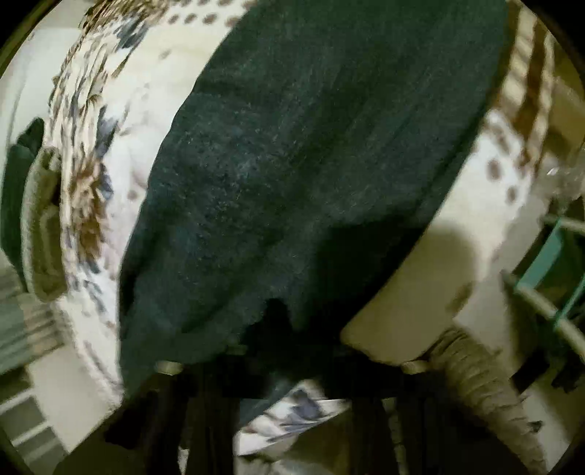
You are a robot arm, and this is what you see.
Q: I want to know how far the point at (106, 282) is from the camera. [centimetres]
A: ~18.8 cm
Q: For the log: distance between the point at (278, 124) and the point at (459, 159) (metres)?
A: ~0.078 m
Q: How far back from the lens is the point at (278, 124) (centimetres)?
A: ~8.5 cm
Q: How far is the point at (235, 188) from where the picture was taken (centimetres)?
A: ~9.8 cm
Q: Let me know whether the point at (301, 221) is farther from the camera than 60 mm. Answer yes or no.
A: yes
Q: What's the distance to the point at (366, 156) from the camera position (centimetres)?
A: ~8.1 cm
